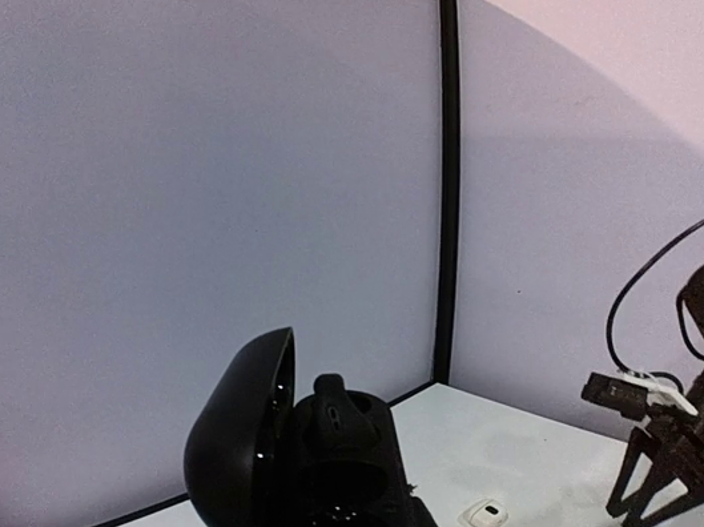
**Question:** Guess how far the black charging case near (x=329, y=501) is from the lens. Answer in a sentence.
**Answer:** The distance from the camera to the black charging case near (x=329, y=501) comes out to 73 mm.

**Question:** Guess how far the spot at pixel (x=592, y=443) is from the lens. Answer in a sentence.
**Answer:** The distance from the camera to the spot at pixel (x=592, y=443) comes out to 713 mm.

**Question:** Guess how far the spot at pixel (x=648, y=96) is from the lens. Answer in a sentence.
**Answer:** The distance from the camera to the spot at pixel (x=648, y=96) comes out to 656 mm.

